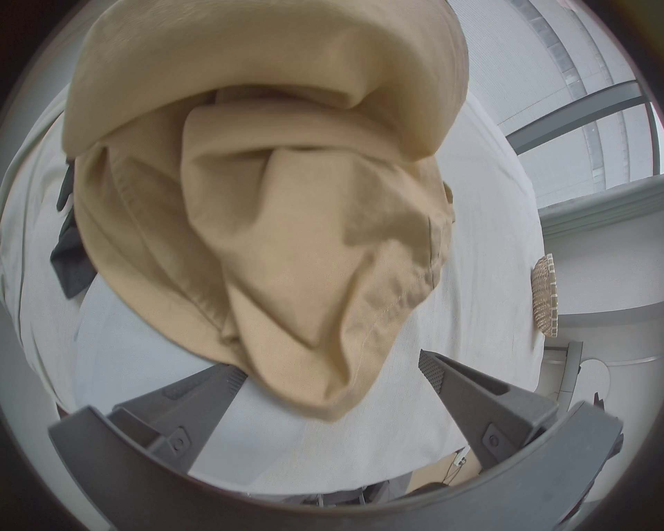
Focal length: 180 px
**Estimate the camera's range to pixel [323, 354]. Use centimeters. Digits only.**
8.0

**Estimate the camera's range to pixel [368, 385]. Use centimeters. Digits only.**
8.5

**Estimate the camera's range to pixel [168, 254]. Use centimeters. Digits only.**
6.4

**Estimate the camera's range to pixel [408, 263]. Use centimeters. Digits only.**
10.5

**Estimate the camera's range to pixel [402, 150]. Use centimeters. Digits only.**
8.3

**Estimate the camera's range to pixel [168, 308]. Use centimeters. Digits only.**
6.5

